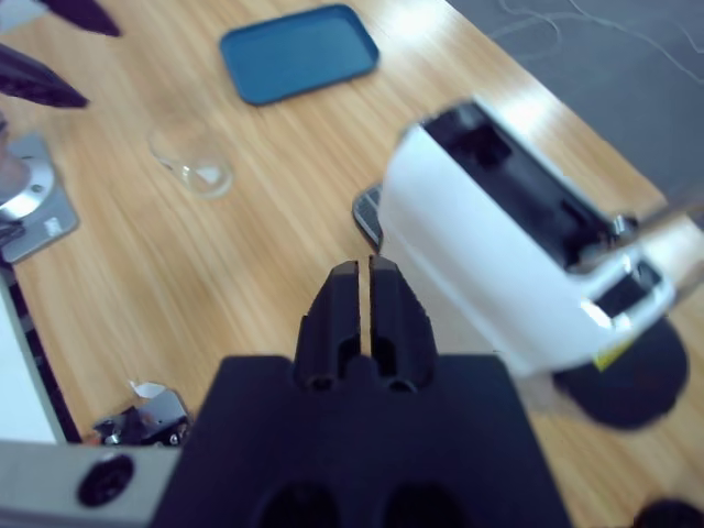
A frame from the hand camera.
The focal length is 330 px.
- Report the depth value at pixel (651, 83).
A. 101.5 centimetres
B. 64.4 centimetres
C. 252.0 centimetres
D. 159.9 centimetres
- D. 159.9 centimetres
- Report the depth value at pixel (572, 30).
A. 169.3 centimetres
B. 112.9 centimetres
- A. 169.3 centimetres
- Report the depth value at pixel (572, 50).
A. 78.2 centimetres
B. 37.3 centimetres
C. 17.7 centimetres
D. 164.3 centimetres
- D. 164.3 centimetres
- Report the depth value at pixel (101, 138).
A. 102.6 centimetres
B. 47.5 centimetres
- B. 47.5 centimetres
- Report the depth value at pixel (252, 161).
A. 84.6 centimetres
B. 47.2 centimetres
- B. 47.2 centimetres
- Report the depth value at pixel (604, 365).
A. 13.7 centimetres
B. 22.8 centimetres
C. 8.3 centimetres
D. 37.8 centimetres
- B. 22.8 centimetres
